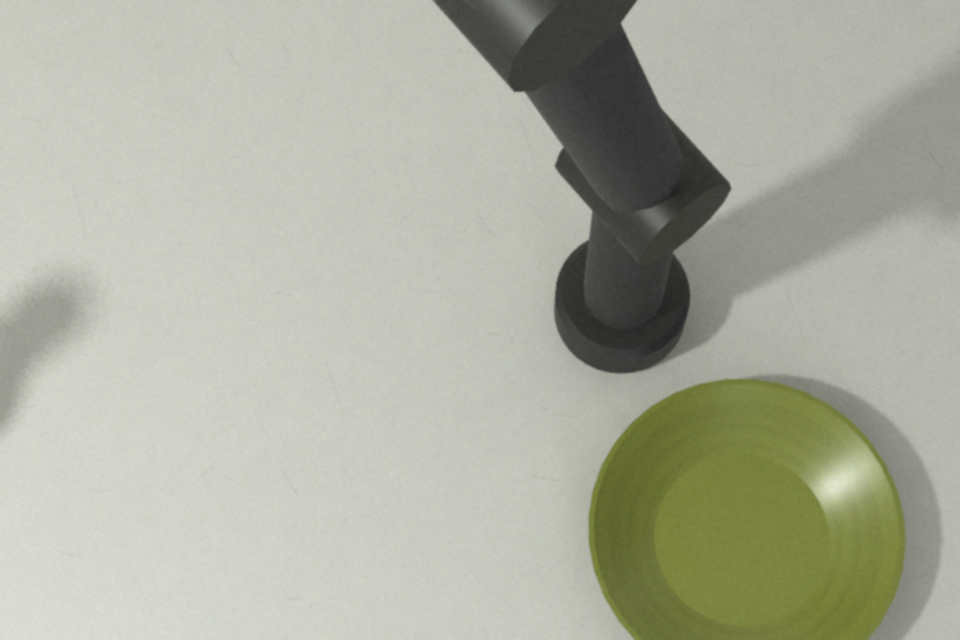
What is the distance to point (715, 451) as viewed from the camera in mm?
1064

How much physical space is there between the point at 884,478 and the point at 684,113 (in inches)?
9.56

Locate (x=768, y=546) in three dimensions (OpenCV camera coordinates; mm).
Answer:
(154, 121, 1048)

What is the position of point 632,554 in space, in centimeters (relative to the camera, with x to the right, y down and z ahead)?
(8.1, 12.4, 104.1)

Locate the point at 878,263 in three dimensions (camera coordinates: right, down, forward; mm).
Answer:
(223, -32, 1102)

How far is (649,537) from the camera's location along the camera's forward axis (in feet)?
3.442

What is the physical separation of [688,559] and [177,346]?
11.96 inches

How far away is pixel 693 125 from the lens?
1.130 meters

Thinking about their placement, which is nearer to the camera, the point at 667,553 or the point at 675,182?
the point at 675,182

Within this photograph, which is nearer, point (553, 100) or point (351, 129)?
point (553, 100)

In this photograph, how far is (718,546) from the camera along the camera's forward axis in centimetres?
104.8

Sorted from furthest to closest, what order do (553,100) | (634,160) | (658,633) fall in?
(658,633) → (634,160) → (553,100)

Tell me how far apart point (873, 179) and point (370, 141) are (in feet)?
0.943

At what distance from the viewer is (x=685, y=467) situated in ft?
3.482

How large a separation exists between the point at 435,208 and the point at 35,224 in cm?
22.7

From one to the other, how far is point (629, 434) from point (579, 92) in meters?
0.385

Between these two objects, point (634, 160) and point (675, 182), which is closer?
point (634, 160)

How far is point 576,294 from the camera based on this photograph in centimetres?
106.2

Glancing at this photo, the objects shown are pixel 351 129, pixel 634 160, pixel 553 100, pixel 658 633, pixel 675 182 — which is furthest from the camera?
pixel 351 129

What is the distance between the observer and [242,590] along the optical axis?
1.048 m

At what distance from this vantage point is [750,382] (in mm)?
1055

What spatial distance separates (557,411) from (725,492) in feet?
0.331

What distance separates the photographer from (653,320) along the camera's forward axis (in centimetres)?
105.6
